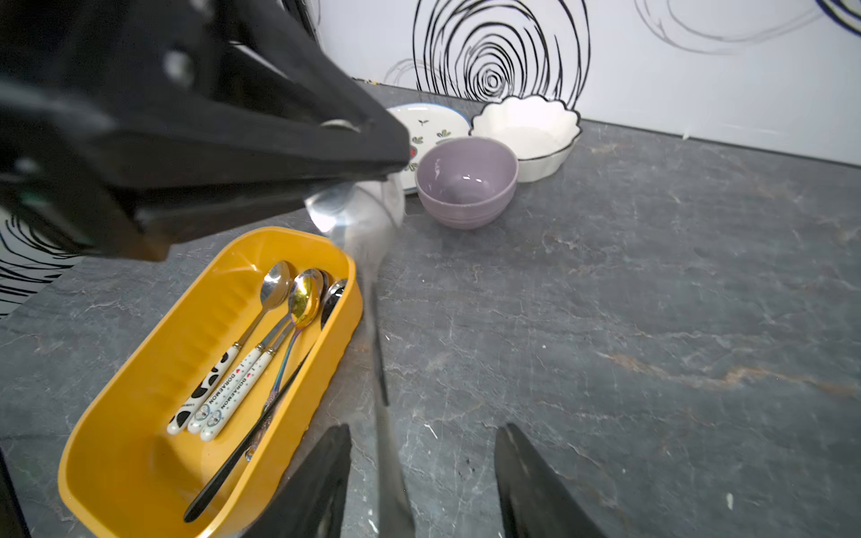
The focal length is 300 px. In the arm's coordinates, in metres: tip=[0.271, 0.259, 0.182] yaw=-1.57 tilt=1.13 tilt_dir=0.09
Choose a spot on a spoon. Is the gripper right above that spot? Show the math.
Spoon: at (276, 281)
Where the gripper would land: (464, 486)
Error right in the picture ≈ -0.198 m
Error up in the picture ≈ 0.182 m
Picture right, in the arm's axes = (cos(yaw), sin(yaw)) = (cos(-1.57), sin(-1.57)) = (0.001, -1.000)
Picture up, in the arm's axes = (-sin(yaw), cos(yaw)) = (1.000, 0.001)
Move = error right · picture right + error up · picture up = -0.198 · (0.001, -1.000) + 0.182 · (1.000, 0.001) = (0.182, 0.198) m
Target = tip + move = (0.271, 0.259) + (0.182, 0.198) = (0.453, 0.457) m
Length of the move = √(0.182² + 0.198²) = 0.269 m
Lined up (within 0.02 m)? 0.269 ≥ 0.02, so no
